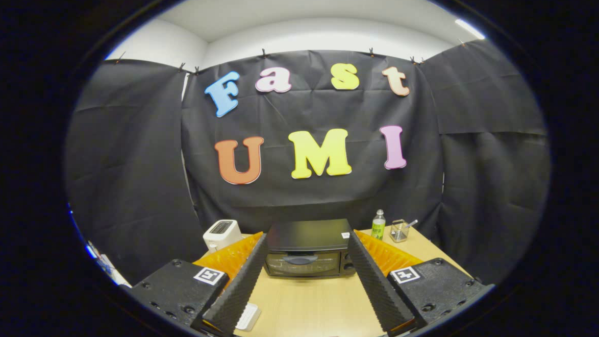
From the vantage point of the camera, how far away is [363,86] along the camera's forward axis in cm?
89.7

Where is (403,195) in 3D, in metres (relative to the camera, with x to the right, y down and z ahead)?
(0.709, 0.214, 0.945)

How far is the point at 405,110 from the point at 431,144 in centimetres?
34.1

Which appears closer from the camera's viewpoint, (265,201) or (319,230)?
(319,230)

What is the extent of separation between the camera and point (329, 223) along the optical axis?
628 mm

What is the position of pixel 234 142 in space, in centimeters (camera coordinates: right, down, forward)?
(-39.6, -18.0, 94.2)

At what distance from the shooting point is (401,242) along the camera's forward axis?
63.3 centimetres

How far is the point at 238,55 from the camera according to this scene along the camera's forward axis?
91.2 centimetres

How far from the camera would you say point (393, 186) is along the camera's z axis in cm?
94.8

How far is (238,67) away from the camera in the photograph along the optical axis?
2.920 ft

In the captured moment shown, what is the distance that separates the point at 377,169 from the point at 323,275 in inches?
29.82

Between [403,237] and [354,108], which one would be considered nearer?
[403,237]

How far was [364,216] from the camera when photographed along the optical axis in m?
0.964

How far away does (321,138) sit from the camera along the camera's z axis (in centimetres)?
94.0

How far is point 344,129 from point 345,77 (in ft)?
1.394

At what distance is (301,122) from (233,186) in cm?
60.1

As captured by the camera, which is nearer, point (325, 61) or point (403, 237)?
point (403, 237)

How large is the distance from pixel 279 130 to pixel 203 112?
1.899 ft

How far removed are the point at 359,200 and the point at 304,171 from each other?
1.334 feet

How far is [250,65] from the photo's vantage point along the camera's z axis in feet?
2.928

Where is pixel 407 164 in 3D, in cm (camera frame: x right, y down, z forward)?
(72.0, -3.5, 93.1)
